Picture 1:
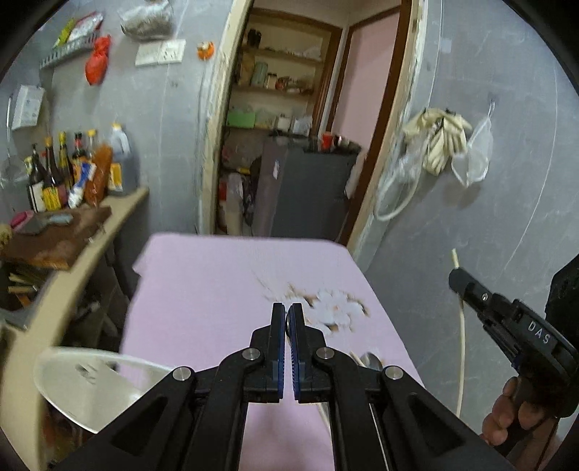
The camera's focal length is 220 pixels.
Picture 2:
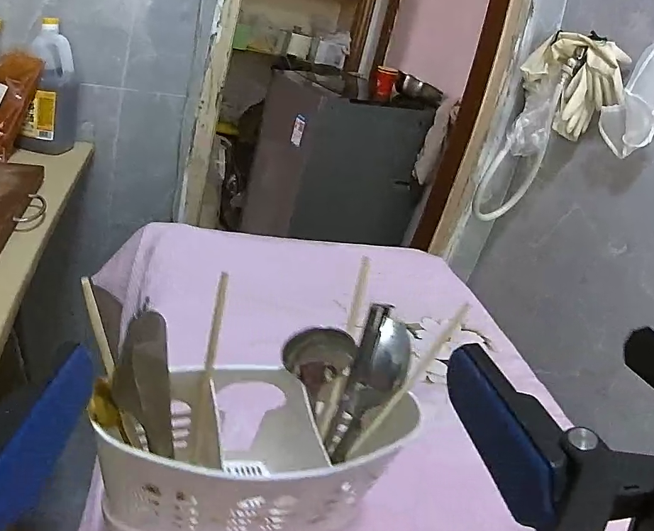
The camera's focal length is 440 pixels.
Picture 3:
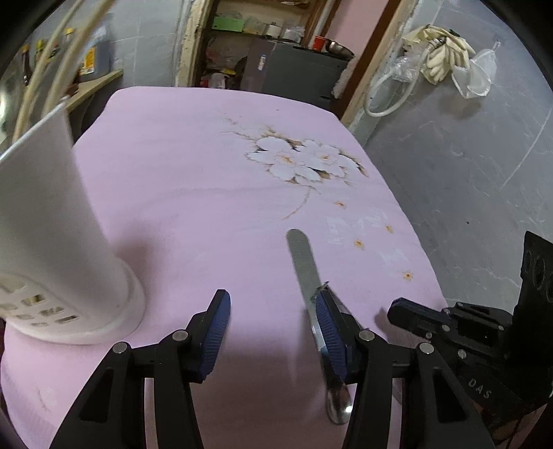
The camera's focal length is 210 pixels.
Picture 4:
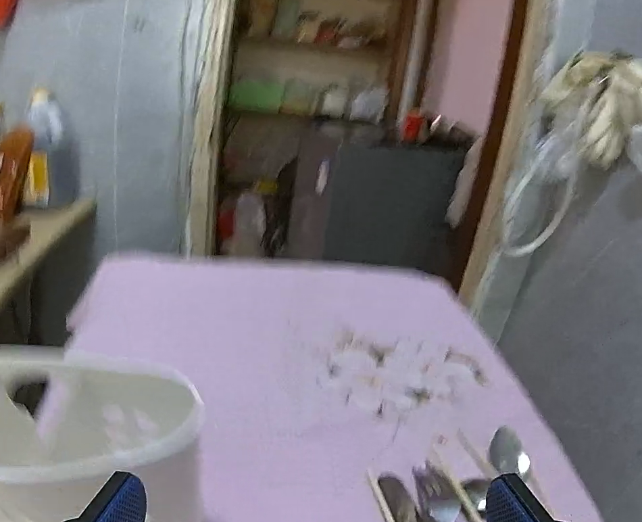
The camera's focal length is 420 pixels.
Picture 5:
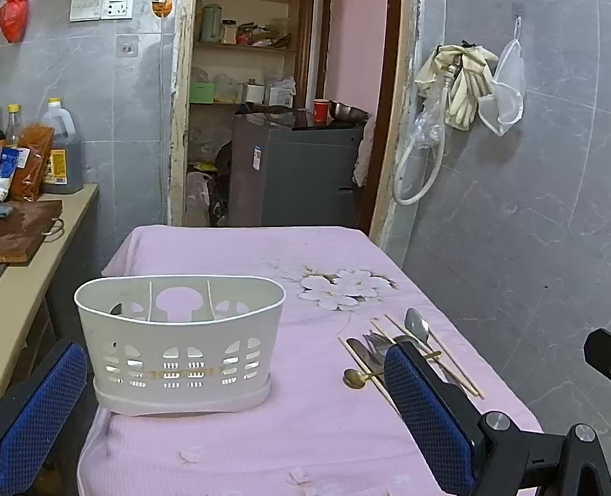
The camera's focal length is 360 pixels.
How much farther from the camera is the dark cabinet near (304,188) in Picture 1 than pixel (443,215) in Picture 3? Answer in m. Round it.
0.69 metres

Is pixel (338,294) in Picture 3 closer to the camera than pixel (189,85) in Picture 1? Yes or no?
yes

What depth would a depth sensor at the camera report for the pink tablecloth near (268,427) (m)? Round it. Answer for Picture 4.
about 0.31 metres

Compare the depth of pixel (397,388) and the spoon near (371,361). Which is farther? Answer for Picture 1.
the spoon near (371,361)

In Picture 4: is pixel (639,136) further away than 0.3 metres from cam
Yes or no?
yes

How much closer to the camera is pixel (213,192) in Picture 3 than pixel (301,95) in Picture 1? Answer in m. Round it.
1.50 metres

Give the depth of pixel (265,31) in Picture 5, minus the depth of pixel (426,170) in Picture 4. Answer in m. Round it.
0.72 metres

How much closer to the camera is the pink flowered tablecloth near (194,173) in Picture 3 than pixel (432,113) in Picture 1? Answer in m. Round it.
0.38 metres

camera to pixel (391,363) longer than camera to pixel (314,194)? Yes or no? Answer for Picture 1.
no

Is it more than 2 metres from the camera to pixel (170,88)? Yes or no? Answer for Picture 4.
no

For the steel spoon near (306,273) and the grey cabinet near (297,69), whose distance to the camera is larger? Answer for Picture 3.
the grey cabinet

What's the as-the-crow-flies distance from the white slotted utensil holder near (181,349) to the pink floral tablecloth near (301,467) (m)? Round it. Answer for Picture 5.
about 0.15 metres

